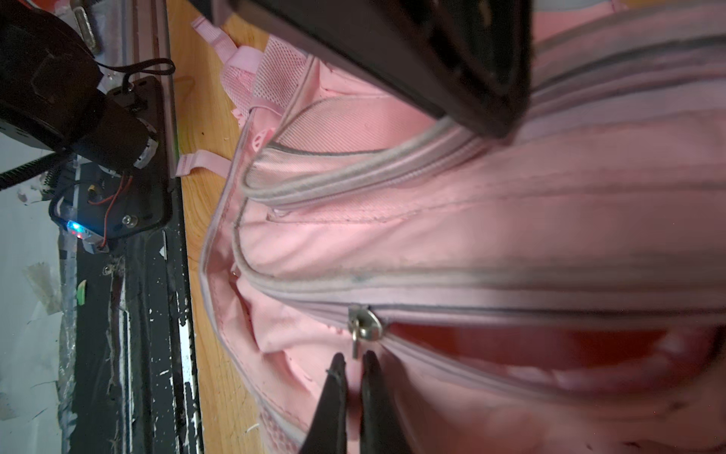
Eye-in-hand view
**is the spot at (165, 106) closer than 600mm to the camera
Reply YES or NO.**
YES.

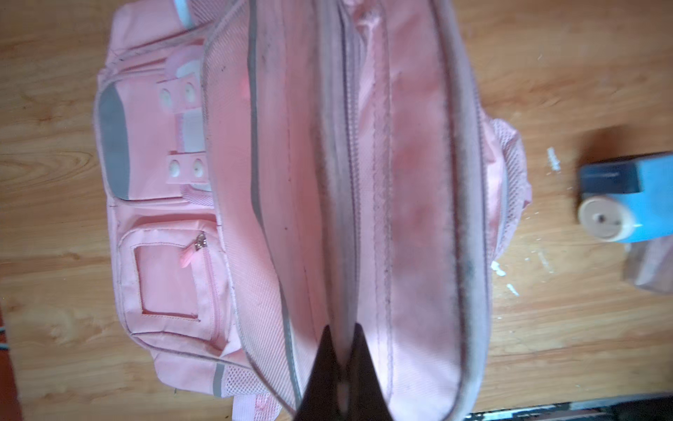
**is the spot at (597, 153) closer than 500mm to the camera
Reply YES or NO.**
YES.

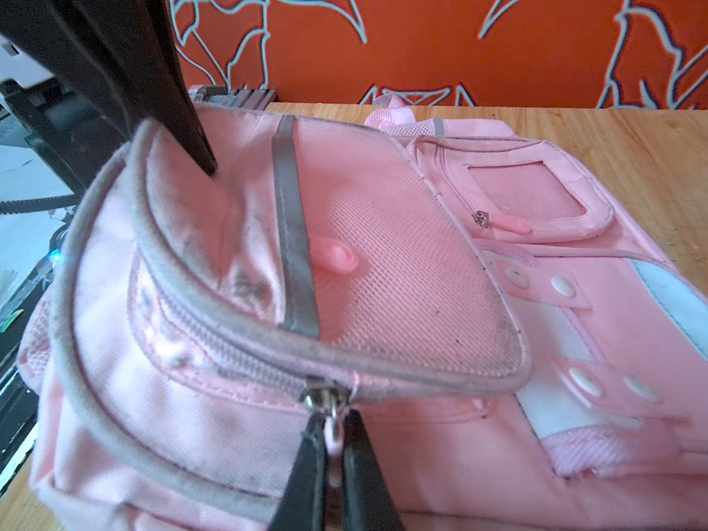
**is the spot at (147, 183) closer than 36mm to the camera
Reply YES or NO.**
NO.

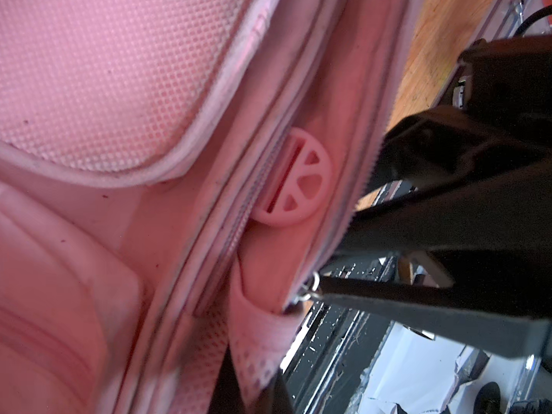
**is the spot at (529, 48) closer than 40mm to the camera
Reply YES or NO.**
NO.

